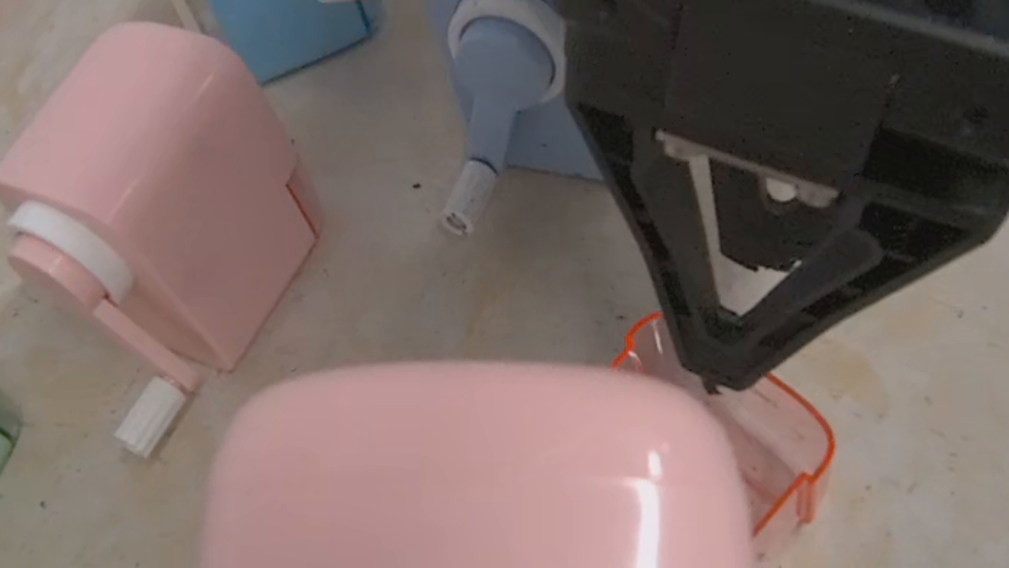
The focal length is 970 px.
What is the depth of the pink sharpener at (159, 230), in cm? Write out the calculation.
Physical size ≈ 8.3 cm
Endpoints: (36, 115), (261, 326)
Size in the image = √((261 - 36)² + (326 - 115)²) = 308 px
Distance = focal length · physical size / size in the image = 970 · 8.3 / 308 = 26.1 cm
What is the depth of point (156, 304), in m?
0.27
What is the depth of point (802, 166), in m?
0.13
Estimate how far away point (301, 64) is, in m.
0.36
